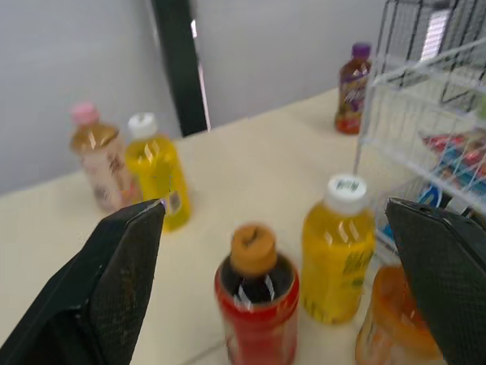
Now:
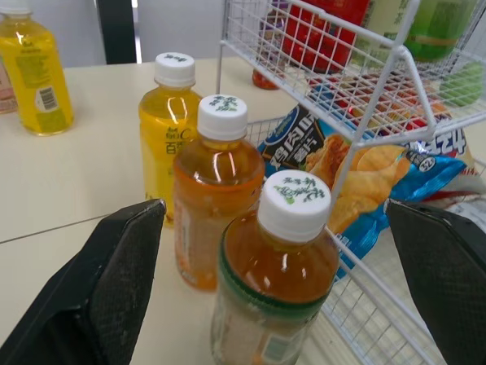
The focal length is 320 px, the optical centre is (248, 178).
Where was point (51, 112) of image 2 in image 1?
[177, 212]
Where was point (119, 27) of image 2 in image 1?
[188, 91]
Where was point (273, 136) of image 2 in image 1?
hidden
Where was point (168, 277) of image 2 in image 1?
out of view
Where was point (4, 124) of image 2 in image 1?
hidden
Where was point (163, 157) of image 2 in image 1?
[337, 276]
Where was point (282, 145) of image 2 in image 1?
hidden
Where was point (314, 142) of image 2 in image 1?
hidden
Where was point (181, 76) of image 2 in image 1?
[357, 204]
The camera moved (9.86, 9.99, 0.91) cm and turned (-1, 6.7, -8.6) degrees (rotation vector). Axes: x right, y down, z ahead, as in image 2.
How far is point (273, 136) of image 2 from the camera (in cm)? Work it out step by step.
Match in image 1: hidden, so can't triangulate
Estimated depth ≈ 34.3 cm
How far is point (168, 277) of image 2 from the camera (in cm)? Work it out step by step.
Match in image 1: out of view, so can't triangulate
Estimated depth ≈ 26.3 cm
